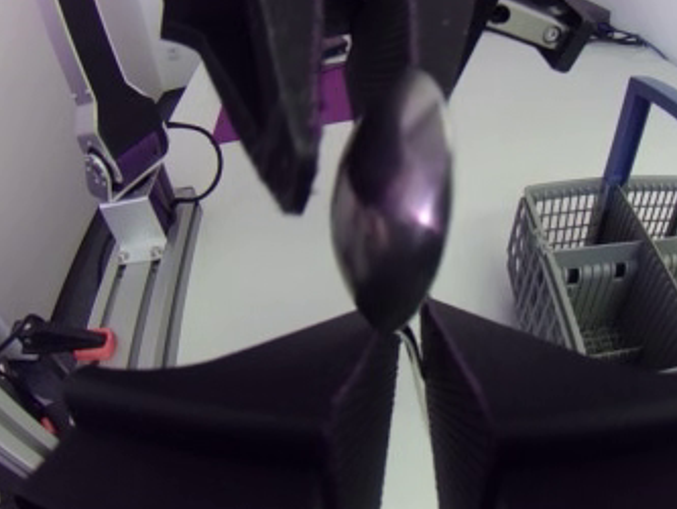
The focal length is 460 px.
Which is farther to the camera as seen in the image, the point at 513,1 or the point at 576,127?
the point at 576,127

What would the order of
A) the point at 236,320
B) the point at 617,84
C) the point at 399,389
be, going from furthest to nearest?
the point at 617,84
the point at 236,320
the point at 399,389

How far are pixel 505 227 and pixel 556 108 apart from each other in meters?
0.29

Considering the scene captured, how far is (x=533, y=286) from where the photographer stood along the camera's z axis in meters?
0.30

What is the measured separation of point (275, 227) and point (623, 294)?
1.156ft

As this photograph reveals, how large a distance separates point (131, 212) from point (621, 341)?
1.436ft

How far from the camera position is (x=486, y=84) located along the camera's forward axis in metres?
0.69

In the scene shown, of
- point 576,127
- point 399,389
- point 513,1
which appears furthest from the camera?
point 576,127

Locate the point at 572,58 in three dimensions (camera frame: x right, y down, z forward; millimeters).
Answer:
(73, -61, 123)

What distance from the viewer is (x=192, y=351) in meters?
0.40

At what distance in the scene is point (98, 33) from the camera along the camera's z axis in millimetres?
344

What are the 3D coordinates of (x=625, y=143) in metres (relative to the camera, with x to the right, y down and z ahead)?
(0.194, -0.072, 0.265)

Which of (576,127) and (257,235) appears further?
(576,127)

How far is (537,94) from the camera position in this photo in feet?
2.14

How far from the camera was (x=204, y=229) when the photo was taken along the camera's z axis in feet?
1.71

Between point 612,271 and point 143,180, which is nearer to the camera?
point 612,271

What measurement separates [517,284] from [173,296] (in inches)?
11.95

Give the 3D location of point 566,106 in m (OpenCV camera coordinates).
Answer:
(0.343, -0.220, 0.614)

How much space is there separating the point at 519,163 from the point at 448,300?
23.3 cm

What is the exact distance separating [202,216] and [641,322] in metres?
0.47

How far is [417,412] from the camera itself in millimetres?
326

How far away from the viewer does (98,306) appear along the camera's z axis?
1.297 feet

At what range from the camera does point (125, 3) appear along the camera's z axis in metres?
2.13
